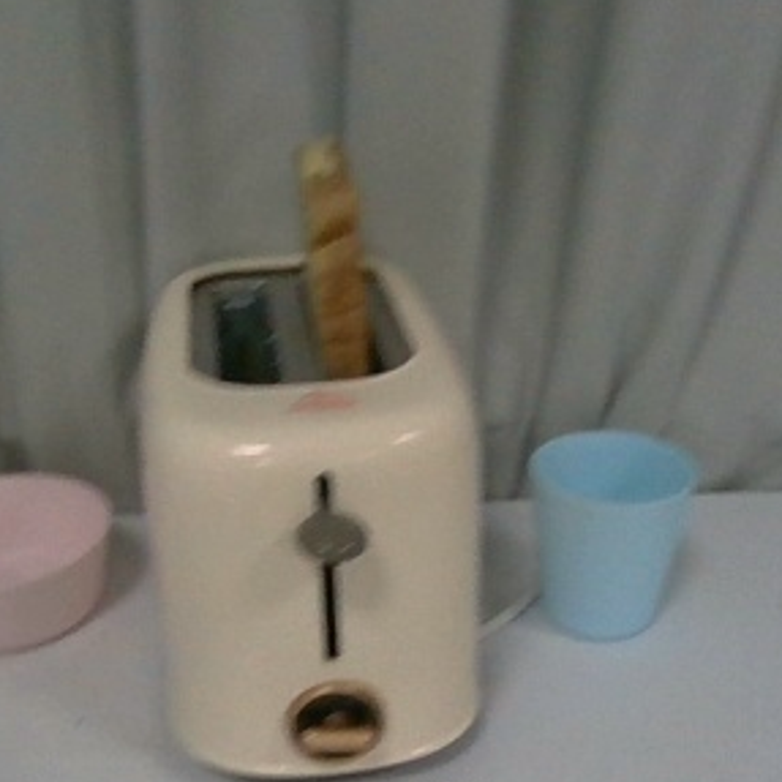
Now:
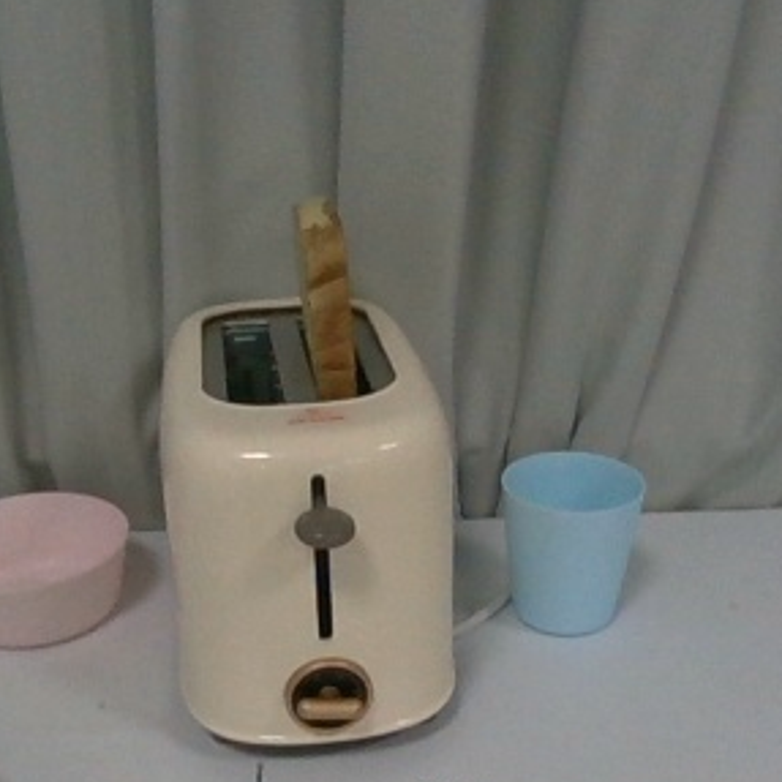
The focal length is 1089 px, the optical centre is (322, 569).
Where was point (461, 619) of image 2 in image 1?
[484, 623]
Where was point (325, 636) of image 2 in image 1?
[332, 656]
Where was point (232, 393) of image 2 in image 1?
[226, 369]
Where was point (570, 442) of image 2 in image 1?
[606, 416]
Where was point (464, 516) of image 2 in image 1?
[487, 501]
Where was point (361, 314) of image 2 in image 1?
[371, 278]
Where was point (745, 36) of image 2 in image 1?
out of view
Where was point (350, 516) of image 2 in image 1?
[360, 521]
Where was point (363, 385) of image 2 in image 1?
[375, 362]
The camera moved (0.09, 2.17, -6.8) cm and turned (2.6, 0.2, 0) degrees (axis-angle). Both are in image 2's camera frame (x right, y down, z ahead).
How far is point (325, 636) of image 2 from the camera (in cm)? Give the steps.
Match in image 1: (332, 656)
Lens distortion: small
With the camera's turn undone = (332, 656) rotated by (-2.6, -0.2, 0) degrees = (328, 706)
Parallax in y = 706 - 636 = 70 px
Pixels from centre = 706 - 569 = 137 px
Depth = (focal length · move down - pixels from centre · move ahead) / parallax = (1089 · 2.17 - 137 · (-6.8)) / 70 = (2363.13 - (-931.6)) / 70 = 3294.73 / 70 = 47.1 cm
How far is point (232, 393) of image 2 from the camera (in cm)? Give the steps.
Match in image 1: (226, 369)
Lens distortion: small
With the camera's turn undone = (226, 369) rotated by (-2.6, -0.2, 0) degrees = (223, 420)
Parallax in y = 420 - 393 = 27 px
Pixels from centre = 420 - 569 = -149 px
Depth = (focal length · move down - pixels from centre · move ahead) / parallax = (1089 · 2.17 - (-149) · (-6.8)) / 27 = (2363.13 - 1013.2) / 27 = 1349.93 / 27 = 50.0 cm
